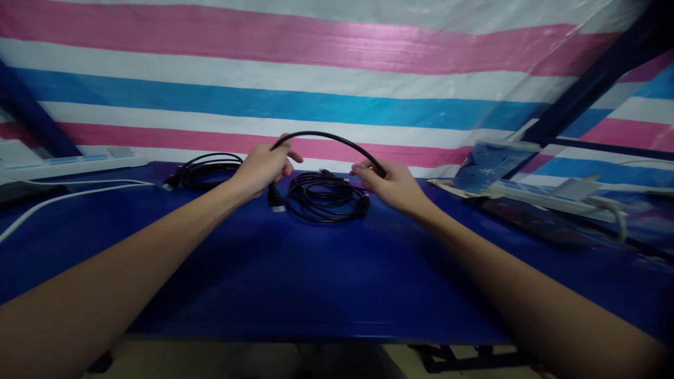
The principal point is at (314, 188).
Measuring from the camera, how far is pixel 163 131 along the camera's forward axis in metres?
0.414

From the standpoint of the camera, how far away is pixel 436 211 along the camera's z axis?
183 millimetres

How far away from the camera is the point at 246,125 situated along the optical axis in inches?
16.63

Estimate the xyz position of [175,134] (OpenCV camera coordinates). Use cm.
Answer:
(-35.2, -18.0, 41.9)

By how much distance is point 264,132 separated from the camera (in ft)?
1.382

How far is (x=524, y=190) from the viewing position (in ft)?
1.279

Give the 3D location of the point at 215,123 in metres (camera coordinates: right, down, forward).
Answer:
(-0.249, -0.215, 0.417)

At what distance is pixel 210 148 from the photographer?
0.455m

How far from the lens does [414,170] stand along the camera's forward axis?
0.482m

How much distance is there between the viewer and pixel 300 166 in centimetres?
43.7

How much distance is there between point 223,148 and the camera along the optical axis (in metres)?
0.454
